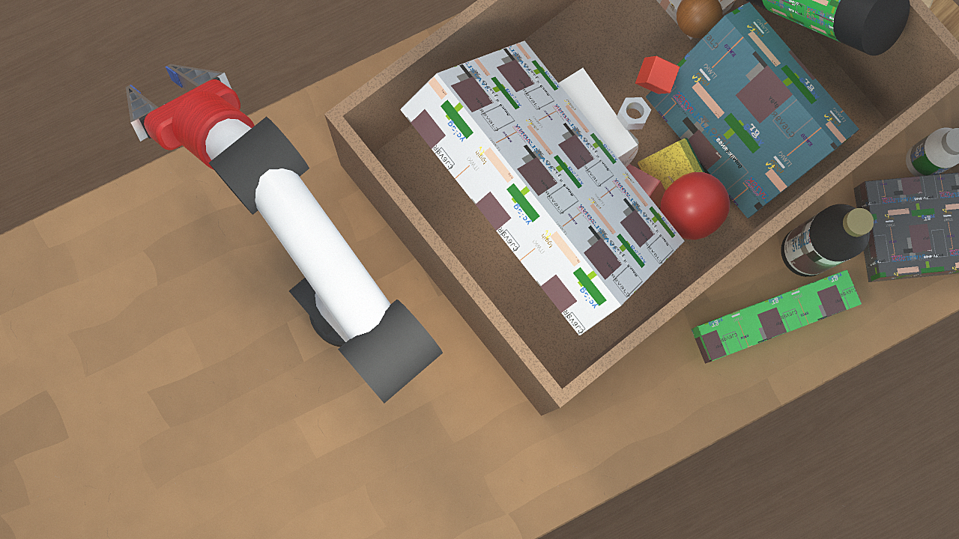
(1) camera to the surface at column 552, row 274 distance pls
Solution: 1.15 m
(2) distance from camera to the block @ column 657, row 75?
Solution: 1.40 m
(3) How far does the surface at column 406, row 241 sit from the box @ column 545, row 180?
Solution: 0.29 m
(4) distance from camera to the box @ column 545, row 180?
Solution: 1.17 m
